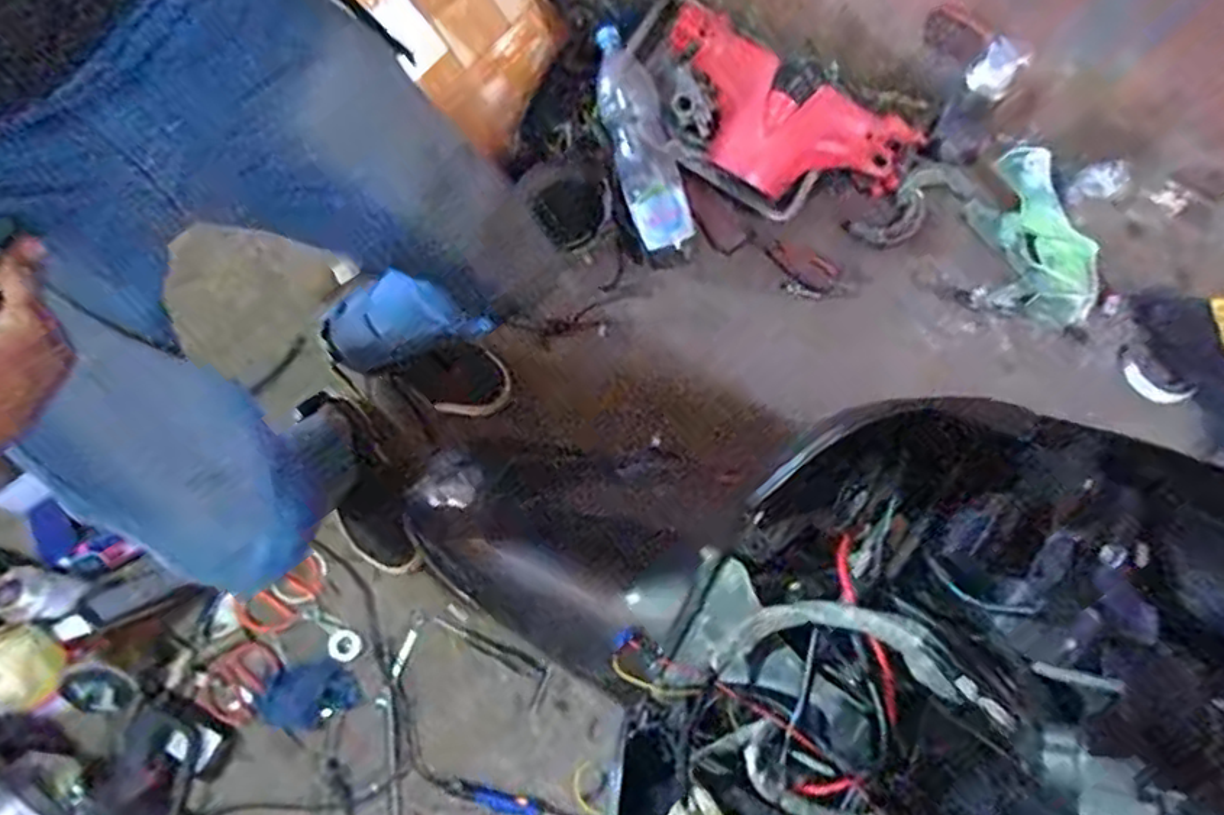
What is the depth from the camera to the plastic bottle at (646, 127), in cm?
124.5
